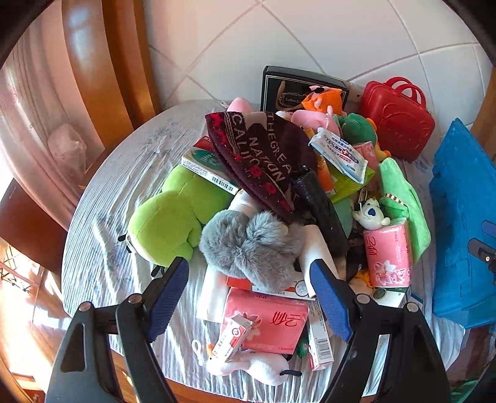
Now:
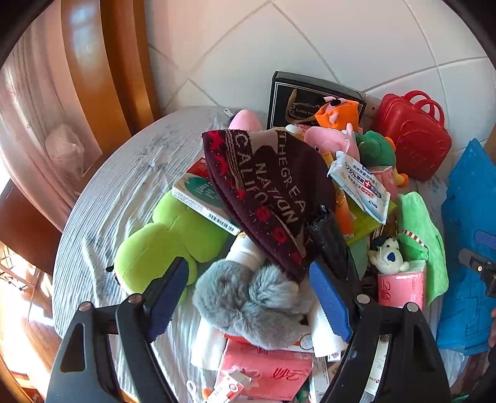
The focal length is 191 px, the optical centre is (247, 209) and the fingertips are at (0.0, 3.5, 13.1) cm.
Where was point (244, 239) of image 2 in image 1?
[241, 195]
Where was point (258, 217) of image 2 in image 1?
[252, 173]
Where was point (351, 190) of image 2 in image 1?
[330, 156]
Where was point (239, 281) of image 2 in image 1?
[238, 222]
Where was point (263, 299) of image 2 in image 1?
[258, 235]
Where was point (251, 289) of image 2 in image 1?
[248, 228]
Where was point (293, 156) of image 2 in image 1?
[280, 131]
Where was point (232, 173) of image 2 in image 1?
[231, 144]
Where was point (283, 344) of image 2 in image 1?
[279, 284]
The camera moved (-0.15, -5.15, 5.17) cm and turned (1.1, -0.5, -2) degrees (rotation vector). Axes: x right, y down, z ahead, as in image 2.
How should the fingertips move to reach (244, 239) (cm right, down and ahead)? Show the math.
In image 1: (241, 195)
Lens distortion: small
Without the rotation = (241, 195) rotated by (-1.1, 0.5, 2) degrees = (243, 199)
Disparity in y = 199 − 239 = -40 px
Pixels from centre = 199 − 209 = -10 px
Depth = (focal length × move down − pixels from centre × move ahead) ÷ disparity = (191 × (-5.15) − (-10) × 5.17) ÷ (-40) = (-983.65 − (-51.7)) ÷ (-40) = -931.95 ÷ (-40) = 23.3 cm
Right of the camera = (x − centre x) × depth ÷ focal length = (244 − 247) × 23.3 ÷ 191 = -0.4 cm
Down from the camera = (y − centre y) × depth ÷ focal length = (239 − 209) × 23.3 ÷ 191 = 3.7 cm
From the fingertips = (right, down, depth) − fingertips = (-0.4, 3.7, 23.3) − (0.0, 3.5, 13.1) = (-0.4, 0.2, 10.2) cm
Between the fingers? no
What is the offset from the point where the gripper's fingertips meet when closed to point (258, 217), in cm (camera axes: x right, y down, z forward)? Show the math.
In image 1: (252, 173)
Lens distortion: small
Without the rotation = (252, 173) rotated by (-1.1, 0.5, 2) degrees = (255, 177)
Disparity in y = 177 − 217 = -40 px
Pixels from centre = 177 − 209 = -32 px
Depth = (focal length × move down − pixels from centre × move ahead) ÷ disparity = (191 × (-5.15) − (-32) × 5.17) ÷ (-40) = (-983.65 − (-165.44)) ÷ (-40) = -818.21 ÷ (-40) = 20.5 cm
Right of the camera = (x − centre x) × depth ÷ focal length = (258 − 247) × 20.5 ÷ 191 = 1.2 cm
Down from the camera = (y − centre y) × depth ÷ focal length = (217 − 209) × 20.5 ÷ 191 = 0.9 cm
From the fingertips = (right, down, depth) − fingertips = (1.2, 0.9, 20.5) − (0.0, 3.5, 13.1) = (1.2, -2.6, 7.4) cm
Between the fingers? no
